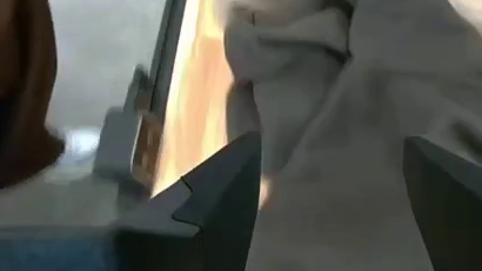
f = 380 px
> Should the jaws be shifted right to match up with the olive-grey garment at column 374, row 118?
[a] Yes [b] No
a
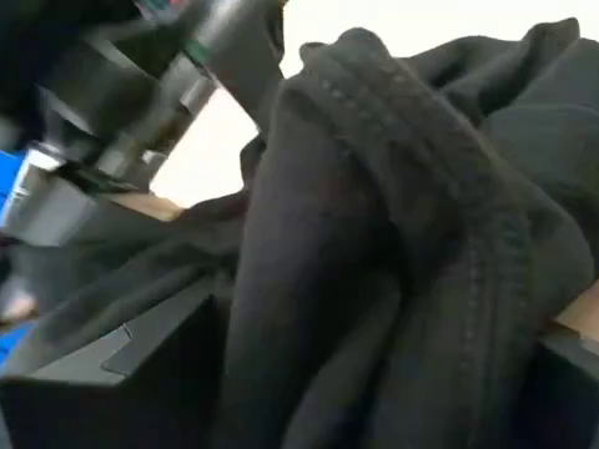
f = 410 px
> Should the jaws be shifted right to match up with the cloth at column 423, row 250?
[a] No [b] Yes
b
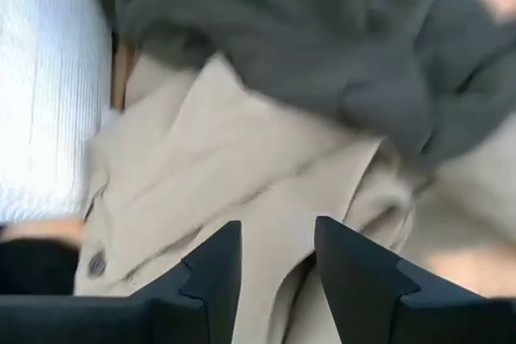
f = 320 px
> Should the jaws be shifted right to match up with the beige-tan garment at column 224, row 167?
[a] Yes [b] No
b
